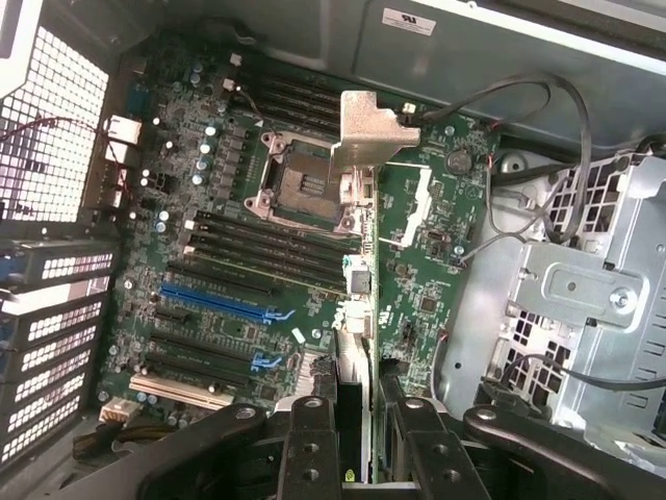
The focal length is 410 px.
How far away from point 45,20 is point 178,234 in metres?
0.17

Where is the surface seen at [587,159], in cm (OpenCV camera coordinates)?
(16.6, -6.2, 26.3)

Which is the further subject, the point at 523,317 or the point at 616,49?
the point at 523,317

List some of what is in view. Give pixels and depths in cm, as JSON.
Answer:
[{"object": "socket", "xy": [302, 178], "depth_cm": 34.2}, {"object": "board", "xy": [208, 207], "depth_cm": 34.2}]

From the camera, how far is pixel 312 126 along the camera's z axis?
340 millimetres

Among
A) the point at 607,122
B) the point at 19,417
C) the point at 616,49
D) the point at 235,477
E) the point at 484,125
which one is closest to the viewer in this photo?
the point at 235,477

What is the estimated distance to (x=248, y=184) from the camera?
0.34 metres

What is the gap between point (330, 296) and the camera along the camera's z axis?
349 millimetres

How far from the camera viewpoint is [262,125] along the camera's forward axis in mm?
340

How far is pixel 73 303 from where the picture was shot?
0.967ft

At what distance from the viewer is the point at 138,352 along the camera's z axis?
0.35 meters

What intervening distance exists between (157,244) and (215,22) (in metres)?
0.18

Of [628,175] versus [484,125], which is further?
[484,125]

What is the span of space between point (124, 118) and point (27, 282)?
14.1 cm

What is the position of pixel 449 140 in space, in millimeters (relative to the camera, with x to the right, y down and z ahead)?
(99, -97, 345)

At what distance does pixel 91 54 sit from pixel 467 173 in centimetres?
29.4

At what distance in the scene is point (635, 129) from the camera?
294 millimetres

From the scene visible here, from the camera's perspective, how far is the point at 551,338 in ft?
1.01
